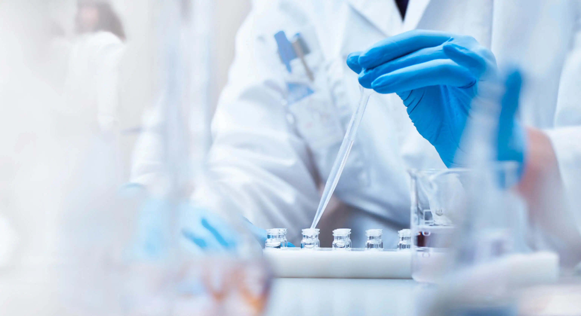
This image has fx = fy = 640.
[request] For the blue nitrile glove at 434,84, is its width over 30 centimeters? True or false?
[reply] false
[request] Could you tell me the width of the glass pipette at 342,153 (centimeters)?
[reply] roughly 1 centimeter
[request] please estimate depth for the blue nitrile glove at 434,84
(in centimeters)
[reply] Around 64 centimeters.
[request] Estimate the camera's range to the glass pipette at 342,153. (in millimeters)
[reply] 673 millimeters from the camera.
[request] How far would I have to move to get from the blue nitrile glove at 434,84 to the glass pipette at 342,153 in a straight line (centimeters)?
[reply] About 12 centimeters, straight-line.
